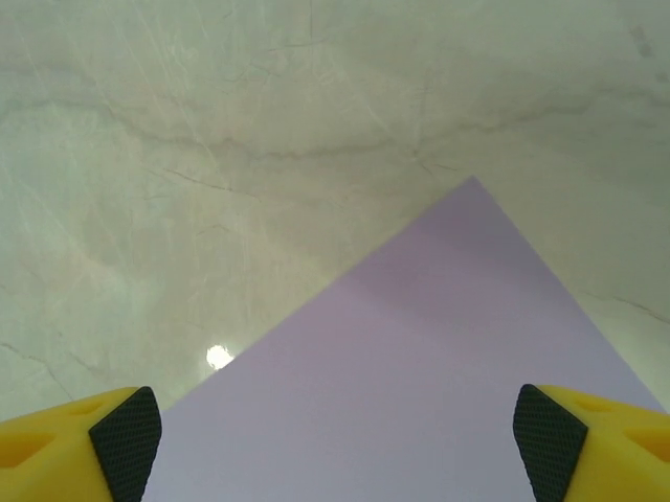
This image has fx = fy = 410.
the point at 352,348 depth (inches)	5.8
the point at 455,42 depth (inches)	5.1
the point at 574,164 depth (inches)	4.9
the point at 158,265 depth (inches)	6.6
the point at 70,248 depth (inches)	7.1
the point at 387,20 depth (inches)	5.3
